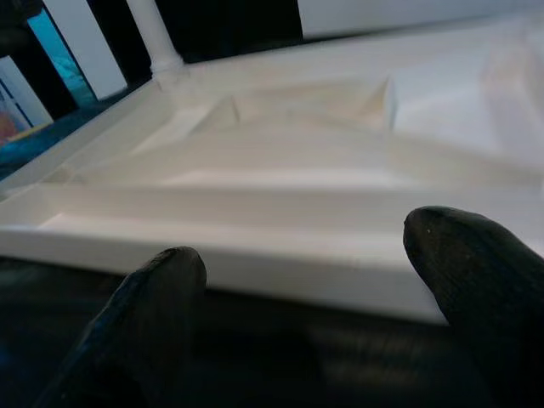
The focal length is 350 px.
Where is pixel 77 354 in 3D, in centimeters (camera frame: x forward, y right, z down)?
(6.2, -3.5, 2.8)

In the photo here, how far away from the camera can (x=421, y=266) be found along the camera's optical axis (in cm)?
9.5

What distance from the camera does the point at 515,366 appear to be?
0.197 ft

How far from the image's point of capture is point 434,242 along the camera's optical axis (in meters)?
0.084

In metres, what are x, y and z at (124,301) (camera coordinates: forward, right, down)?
(0.069, -0.030, 0.020)

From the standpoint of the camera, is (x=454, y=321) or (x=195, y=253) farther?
(x=195, y=253)

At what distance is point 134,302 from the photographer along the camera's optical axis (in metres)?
0.068

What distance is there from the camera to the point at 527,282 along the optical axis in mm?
62

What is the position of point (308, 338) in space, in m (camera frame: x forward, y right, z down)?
(0.134, 0.014, 0.054)

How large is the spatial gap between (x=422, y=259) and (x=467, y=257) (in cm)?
1.8

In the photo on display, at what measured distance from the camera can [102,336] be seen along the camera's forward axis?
6.2 centimetres

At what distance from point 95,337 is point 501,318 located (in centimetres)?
7.5

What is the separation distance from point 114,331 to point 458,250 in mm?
73

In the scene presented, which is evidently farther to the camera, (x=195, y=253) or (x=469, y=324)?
(x=195, y=253)

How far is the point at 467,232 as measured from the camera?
7.5 centimetres

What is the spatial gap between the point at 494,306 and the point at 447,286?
0.015 meters

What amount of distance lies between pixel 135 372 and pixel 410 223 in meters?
0.077

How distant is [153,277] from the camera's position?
0.077 metres

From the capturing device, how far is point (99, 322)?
6.8 centimetres
